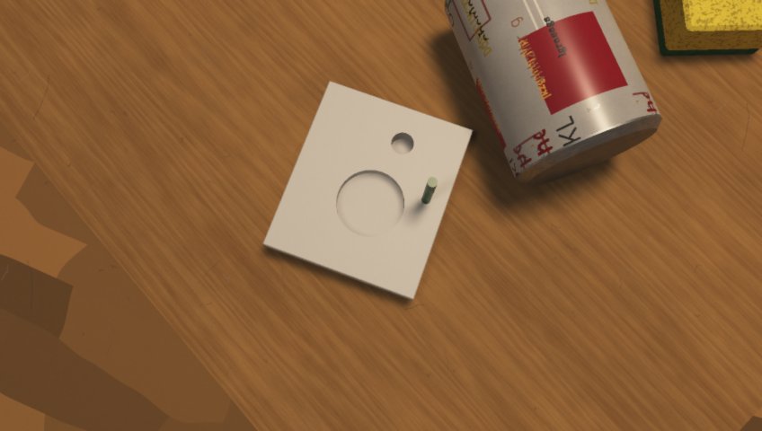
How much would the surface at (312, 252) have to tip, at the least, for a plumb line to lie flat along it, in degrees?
About 90 deg
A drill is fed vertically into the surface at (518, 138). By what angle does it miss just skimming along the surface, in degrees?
About 21 deg
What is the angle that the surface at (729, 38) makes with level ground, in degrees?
About 90 deg
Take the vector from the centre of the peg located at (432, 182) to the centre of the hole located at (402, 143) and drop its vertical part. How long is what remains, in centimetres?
About 3.4 cm
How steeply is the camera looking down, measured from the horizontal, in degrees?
About 79 deg
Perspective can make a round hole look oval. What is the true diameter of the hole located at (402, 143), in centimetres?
About 1.3 cm
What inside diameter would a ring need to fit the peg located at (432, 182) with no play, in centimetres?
About 0.5 cm
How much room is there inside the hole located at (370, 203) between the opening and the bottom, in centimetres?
About 0.6 cm
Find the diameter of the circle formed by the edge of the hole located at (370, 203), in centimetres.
About 3.7 cm
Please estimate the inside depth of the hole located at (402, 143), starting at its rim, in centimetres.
About 1.1 cm
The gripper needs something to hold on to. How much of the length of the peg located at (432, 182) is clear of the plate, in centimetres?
About 3.8 cm
